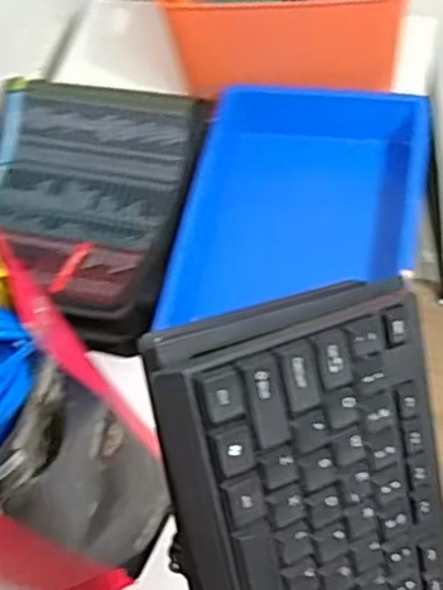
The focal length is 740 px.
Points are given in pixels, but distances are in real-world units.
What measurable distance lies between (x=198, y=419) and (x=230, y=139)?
0.85 meters

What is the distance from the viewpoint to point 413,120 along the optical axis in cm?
99.4

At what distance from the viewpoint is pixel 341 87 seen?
1.09m

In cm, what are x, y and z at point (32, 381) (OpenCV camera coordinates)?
(-12.9, 6.2, 52.7)

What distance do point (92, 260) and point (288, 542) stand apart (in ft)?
2.36

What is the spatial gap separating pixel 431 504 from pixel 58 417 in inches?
12.38

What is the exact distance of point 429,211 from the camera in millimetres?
1542

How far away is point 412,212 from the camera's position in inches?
37.68

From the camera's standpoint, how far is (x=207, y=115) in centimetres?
108.8

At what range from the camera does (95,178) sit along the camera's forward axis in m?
1.09

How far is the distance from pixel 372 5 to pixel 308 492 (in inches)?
33.81

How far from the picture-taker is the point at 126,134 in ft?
3.56

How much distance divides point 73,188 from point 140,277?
188mm

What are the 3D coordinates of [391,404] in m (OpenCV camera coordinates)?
(0.081, 0.052, 0.345)

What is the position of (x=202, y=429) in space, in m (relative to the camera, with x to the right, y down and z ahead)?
(-0.007, 0.055, 0.300)

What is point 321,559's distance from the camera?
327 mm

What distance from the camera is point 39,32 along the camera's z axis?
1408 millimetres
